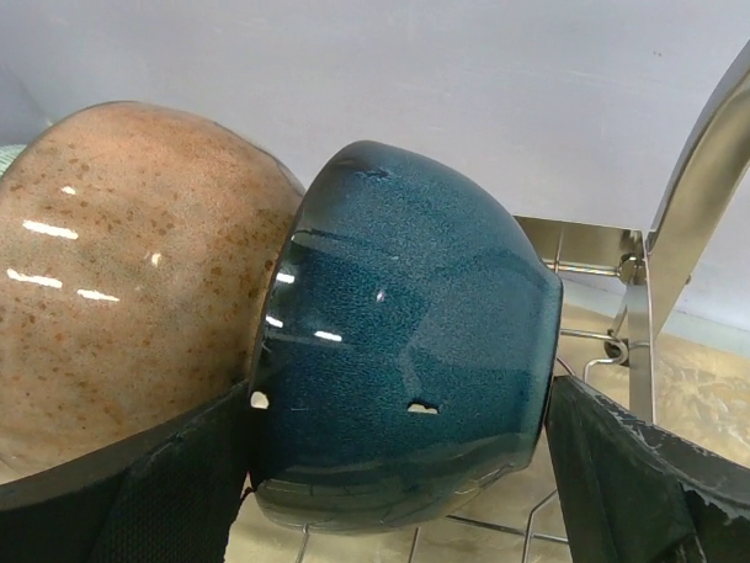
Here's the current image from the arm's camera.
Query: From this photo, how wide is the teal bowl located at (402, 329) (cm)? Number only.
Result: 7.0
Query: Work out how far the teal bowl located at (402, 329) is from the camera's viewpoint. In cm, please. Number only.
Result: 11.7
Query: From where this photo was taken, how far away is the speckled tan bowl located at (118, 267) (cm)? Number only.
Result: 12.7
